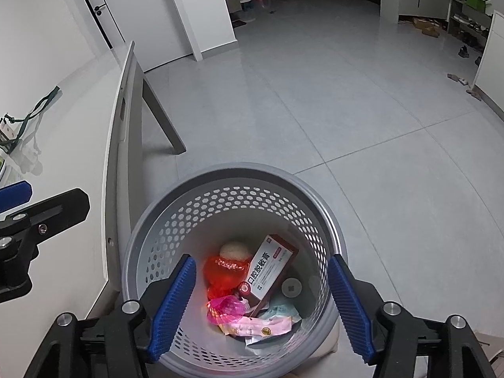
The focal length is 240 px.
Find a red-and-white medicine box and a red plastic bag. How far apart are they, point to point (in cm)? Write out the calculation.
Red-and-white medicine box: at (269, 265), depth ≈ 38.0 cm
Red plastic bag: at (223, 273), depth ≈ 41.5 cm
Gap in the image plane ≈ 8.5 cm
Depth gap = 41.5 - 38.0 = 3.5 cm
Distance = sqrt(gap in the image plane^2 + depth gap^2) = sqrt(8.5^2 + 3.5^2) = 9.2 cm
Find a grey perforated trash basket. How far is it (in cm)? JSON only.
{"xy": [323, 226], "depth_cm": 25.7}
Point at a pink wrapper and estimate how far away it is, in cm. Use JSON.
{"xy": [227, 307], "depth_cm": 40.7}
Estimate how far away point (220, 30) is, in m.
1.85
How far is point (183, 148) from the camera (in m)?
1.34
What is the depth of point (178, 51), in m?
2.09
